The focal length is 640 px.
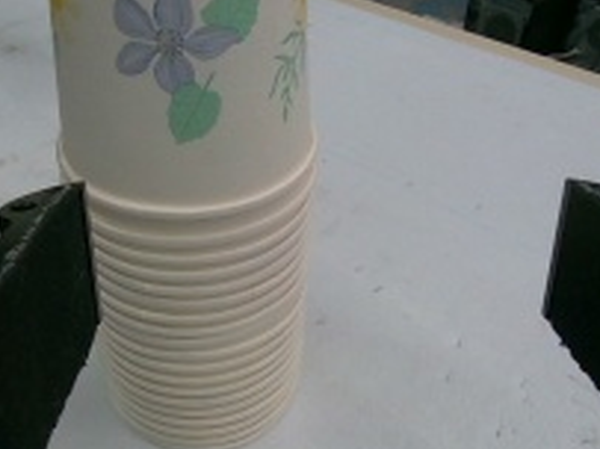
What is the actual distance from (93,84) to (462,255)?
8.25 inches

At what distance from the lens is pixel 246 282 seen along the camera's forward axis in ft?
0.559

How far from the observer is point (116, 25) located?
0.130m

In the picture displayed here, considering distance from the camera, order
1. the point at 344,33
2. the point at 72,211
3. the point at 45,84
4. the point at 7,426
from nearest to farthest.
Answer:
the point at 7,426
the point at 72,211
the point at 45,84
the point at 344,33

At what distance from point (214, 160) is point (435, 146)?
258 mm

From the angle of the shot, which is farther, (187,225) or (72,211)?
(187,225)

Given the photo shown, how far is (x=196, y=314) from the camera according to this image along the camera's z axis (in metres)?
0.172

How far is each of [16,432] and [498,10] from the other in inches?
65.36

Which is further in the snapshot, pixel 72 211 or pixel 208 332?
pixel 208 332

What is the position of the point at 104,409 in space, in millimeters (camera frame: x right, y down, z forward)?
(-70, 66, 223)

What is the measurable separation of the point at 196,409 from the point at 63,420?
0.184 ft

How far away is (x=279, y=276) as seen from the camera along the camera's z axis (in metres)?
0.180

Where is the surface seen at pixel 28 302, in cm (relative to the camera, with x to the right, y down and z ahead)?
(-3.6, 1.0, 8.2)

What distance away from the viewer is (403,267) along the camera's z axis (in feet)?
0.966

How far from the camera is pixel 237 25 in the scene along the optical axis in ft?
0.439

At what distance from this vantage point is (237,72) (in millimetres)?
139

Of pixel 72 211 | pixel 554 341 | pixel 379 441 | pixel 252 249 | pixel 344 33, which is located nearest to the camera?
pixel 72 211

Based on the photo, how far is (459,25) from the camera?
2281 mm

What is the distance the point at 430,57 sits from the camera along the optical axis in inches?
19.26

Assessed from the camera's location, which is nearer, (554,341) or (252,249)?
(252,249)

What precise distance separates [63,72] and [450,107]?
31.9 centimetres

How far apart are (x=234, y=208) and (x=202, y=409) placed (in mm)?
76

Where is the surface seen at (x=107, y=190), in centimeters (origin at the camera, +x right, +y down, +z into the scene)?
(-4.6, -0.8, 15.3)
